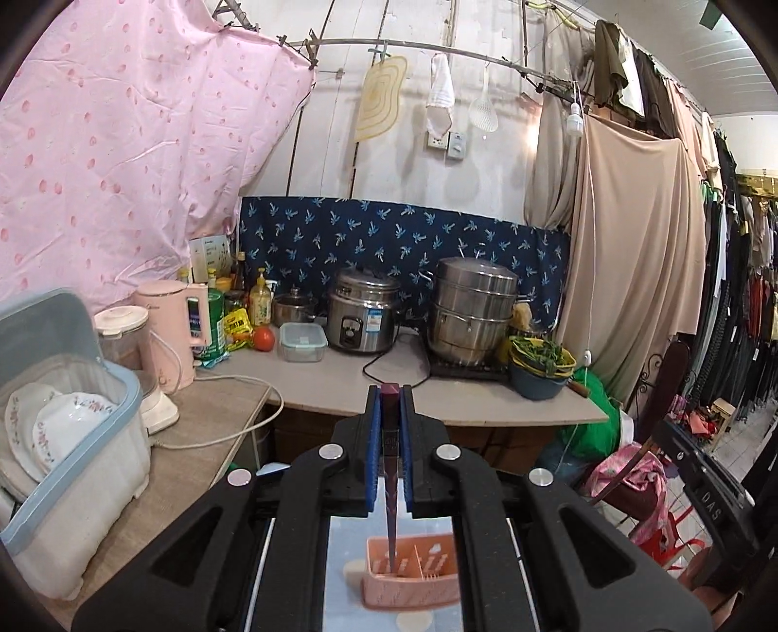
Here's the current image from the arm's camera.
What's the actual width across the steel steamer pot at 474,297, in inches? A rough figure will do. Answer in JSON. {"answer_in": 10}
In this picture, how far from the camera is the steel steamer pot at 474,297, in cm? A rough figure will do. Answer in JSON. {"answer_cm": 87}
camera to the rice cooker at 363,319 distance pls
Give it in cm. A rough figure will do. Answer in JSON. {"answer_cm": 95}
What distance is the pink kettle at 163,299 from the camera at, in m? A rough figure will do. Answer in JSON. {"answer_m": 0.51}
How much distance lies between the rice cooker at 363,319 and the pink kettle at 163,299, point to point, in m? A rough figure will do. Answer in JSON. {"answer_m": 0.60}
